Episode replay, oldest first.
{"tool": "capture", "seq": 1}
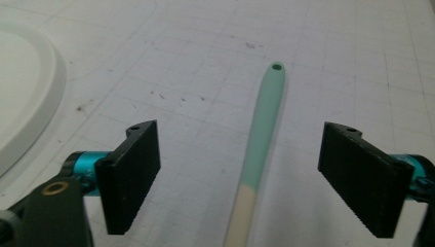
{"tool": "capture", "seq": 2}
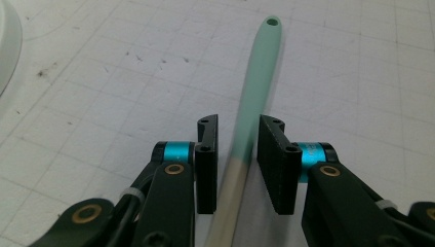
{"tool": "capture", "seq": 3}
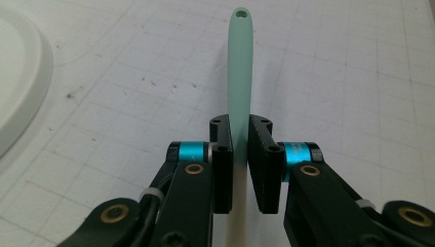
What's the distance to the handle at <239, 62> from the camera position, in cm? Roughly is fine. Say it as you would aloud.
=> Eleven centimetres
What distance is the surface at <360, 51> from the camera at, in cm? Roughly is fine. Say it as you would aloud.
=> Nineteen centimetres
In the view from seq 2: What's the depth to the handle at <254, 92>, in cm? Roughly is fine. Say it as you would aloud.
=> Thirteen centimetres
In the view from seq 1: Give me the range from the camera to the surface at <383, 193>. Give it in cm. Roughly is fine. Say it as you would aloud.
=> Six centimetres
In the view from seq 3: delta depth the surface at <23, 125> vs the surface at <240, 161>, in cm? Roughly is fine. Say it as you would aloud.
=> Five centimetres
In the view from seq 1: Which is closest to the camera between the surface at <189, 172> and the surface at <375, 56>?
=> The surface at <189, 172>
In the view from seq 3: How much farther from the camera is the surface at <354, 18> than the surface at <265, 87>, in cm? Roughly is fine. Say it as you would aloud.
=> Five centimetres
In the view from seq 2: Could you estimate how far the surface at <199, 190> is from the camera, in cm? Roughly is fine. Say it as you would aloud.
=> Seven centimetres
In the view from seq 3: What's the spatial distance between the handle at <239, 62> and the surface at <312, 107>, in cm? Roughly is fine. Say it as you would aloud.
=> Seven centimetres
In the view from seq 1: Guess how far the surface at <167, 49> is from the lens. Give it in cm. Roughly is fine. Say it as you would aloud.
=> Twenty centimetres
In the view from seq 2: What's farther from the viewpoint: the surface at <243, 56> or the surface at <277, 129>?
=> The surface at <243, 56>
